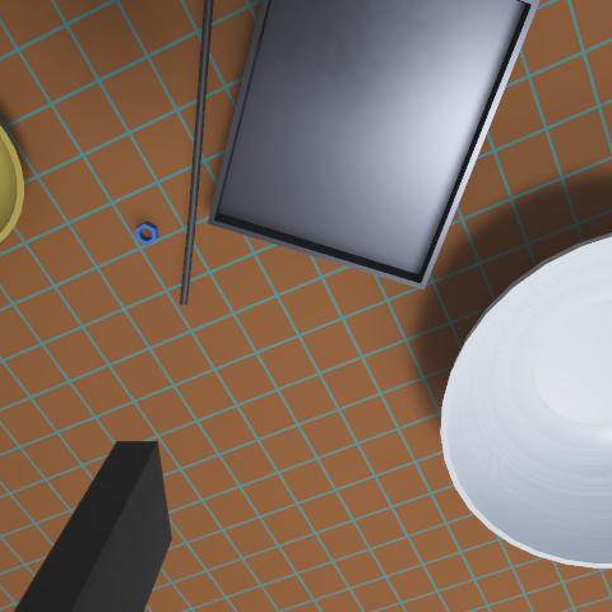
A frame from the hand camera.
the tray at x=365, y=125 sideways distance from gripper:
1.6 centimetres left
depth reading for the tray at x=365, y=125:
31.7 centimetres
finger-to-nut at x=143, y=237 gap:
25.7 centimetres
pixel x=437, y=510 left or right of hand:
Right
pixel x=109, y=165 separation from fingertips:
26.4 centimetres
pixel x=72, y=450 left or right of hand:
Left
